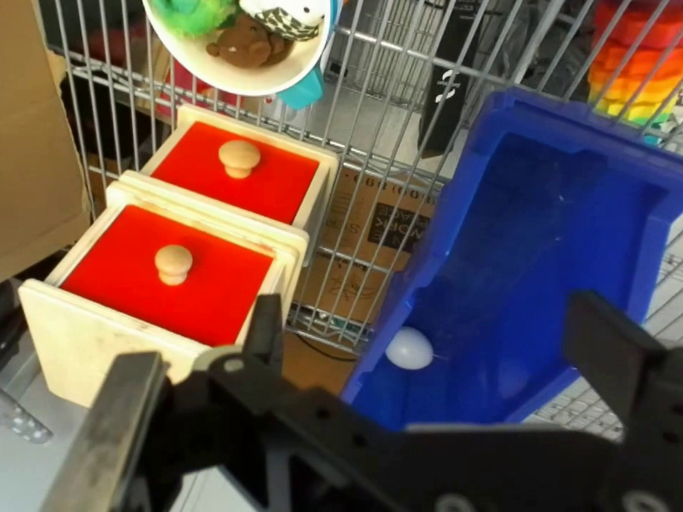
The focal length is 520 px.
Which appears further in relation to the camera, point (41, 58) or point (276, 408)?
point (41, 58)

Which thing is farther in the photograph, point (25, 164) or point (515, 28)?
point (515, 28)

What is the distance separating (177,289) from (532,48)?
0.67 m

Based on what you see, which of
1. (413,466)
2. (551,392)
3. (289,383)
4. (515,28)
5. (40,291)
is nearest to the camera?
(413,466)

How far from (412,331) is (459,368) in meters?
0.06

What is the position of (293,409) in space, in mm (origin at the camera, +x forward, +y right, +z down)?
(92, -9, 27)

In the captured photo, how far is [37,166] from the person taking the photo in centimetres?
49.7

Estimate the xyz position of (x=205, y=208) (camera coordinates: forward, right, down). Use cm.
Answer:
(37.7, -9.9, -3.5)

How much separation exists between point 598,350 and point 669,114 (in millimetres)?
772

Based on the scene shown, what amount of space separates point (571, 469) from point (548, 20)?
79.7 centimetres

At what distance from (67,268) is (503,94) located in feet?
0.96

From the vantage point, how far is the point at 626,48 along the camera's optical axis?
0.67 meters

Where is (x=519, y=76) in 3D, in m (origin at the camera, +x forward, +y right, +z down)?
(0.808, 0.272, -0.276)

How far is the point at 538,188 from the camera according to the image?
1.366ft

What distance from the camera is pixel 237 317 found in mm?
342

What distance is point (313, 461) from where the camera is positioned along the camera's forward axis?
85 mm

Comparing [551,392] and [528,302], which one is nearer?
[551,392]

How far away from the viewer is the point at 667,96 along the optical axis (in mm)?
694

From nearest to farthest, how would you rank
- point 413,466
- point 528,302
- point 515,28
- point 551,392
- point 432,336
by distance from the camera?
point 413,466, point 551,392, point 528,302, point 432,336, point 515,28

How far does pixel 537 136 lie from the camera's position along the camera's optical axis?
314 mm

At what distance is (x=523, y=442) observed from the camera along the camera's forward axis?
93 mm

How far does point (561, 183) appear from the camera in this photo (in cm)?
40.8

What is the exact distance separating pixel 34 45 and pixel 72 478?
1.578 feet
